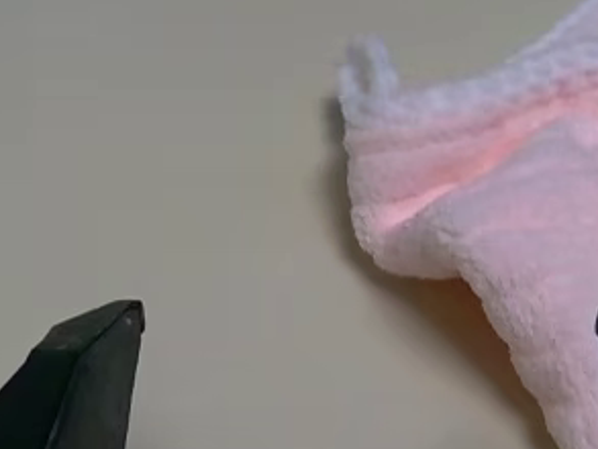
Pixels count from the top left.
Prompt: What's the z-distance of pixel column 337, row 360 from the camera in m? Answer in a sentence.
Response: Looking through the camera, pixel column 337, row 360 is about 0.197 meters away.

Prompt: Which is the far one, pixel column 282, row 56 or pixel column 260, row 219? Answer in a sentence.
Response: Comparing how far pixel column 282, row 56 and pixel column 260, row 219 are from the camera, the farther is pixel column 282, row 56.

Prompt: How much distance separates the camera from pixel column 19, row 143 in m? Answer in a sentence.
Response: The image puts pixel column 19, row 143 at a depth of 0.259 meters.

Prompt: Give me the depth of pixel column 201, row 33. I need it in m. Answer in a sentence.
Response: Relative to the camera, pixel column 201, row 33 sits at a depth of 0.303 meters.

